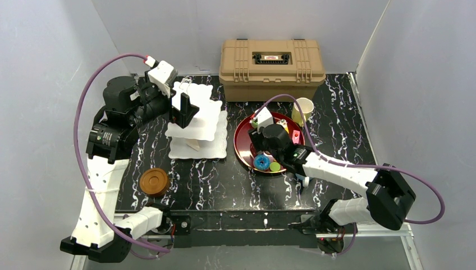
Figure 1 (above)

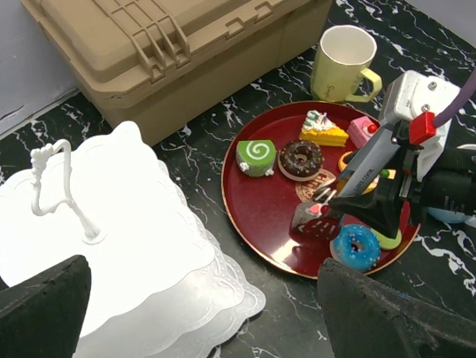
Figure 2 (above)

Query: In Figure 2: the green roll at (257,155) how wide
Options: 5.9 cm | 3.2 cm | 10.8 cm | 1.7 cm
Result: 5.9 cm
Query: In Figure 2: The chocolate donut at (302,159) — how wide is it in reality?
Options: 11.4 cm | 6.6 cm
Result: 6.6 cm
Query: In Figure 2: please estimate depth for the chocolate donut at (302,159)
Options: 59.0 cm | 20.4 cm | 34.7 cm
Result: 59.0 cm
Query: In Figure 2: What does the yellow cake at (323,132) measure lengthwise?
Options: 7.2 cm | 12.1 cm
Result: 7.2 cm
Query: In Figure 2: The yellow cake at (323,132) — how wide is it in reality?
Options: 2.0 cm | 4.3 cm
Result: 4.3 cm
